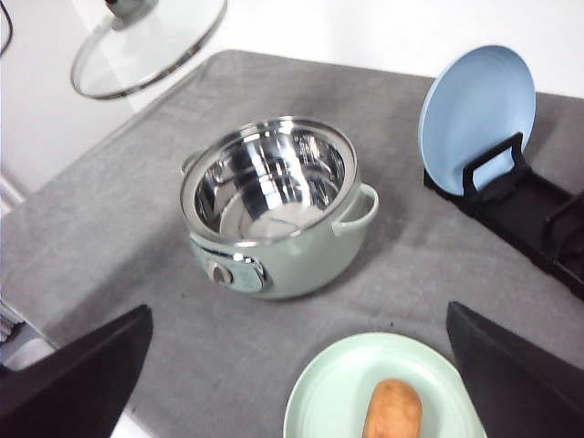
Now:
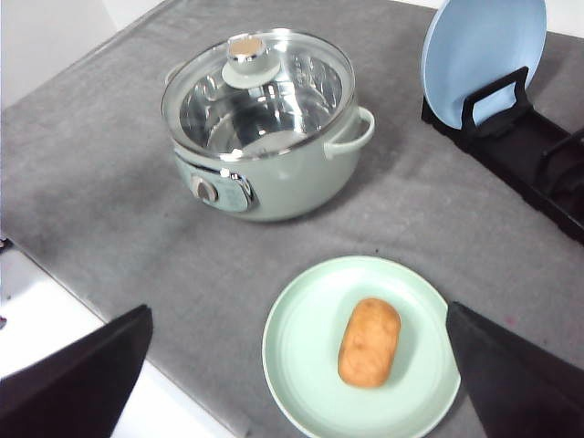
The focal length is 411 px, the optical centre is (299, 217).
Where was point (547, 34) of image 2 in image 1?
[539, 96]
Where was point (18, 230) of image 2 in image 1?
[41, 318]
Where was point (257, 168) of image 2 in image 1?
[270, 250]
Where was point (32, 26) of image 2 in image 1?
[52, 108]
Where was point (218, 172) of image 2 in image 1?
[232, 256]
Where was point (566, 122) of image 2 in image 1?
[566, 182]
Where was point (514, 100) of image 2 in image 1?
[512, 164]
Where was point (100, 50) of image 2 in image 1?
[117, 134]
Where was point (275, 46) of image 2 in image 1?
[280, 130]
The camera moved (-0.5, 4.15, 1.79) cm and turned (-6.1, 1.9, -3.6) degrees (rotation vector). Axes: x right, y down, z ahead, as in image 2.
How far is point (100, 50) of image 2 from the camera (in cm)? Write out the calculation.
In image 1: (117, 134)
Lens distortion: small
Without the rotation = (117, 134) rotated by (6.1, -1.9, 3.6) degrees = (102, 73)
Parallax in y = 73 - 50 = 23 px
Pixels from centre = 73 - 217 = -144 px
Depth = (focal length · move down - pixels from centre · move ahead) / parallax = (411 · 4.15 - (-144) · 1.79) / 23 = (1705.65 - (-257.76)) / 23 = 1963.41 / 23 = 85.4 cm
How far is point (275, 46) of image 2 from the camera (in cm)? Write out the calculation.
In image 1: (280, 130)
Lens distortion: small
Without the rotation = (280, 130) rotated by (6.1, -1.9, 3.6) degrees = (273, 81)
Parallax in y = 81 - 46 = 35 px
Pixels from centre = 81 - 217 = -136 px
Depth = (focal length · move down - pixels from centre · move ahead) / parallax = (411 · 4.15 - (-136) · 1.79) / 35 = (1705.65 - (-243.44)) / 35 = 1949.09 / 35 = 55.7 cm
